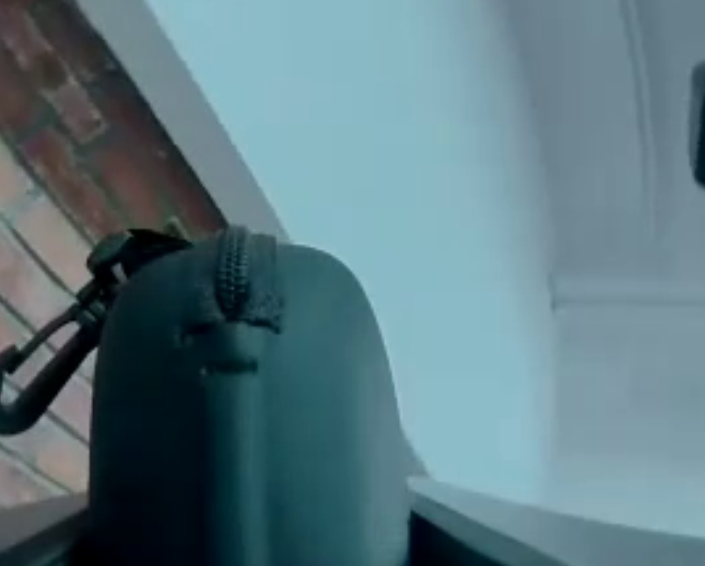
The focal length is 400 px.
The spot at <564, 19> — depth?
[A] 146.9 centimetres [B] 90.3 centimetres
[A] 146.9 centimetres
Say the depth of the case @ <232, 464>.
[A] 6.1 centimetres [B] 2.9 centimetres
[A] 6.1 centimetres
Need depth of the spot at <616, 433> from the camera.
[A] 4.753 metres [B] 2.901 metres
[B] 2.901 metres
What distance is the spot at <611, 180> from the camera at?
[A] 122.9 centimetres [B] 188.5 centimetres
[B] 188.5 centimetres
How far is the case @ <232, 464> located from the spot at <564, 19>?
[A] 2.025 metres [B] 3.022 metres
[A] 2.025 metres
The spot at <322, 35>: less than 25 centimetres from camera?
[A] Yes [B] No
[B] No
